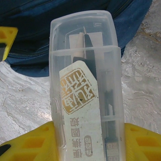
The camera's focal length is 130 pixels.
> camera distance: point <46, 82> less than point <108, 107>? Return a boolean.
false
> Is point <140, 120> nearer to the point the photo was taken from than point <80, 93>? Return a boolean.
false
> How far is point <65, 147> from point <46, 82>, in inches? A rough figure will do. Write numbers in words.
eight inches
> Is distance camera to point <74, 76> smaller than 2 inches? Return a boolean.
false
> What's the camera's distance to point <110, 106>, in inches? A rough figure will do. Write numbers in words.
three inches
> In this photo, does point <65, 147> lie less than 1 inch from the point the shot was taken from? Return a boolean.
false
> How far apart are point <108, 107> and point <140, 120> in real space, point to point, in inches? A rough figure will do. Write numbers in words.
six inches
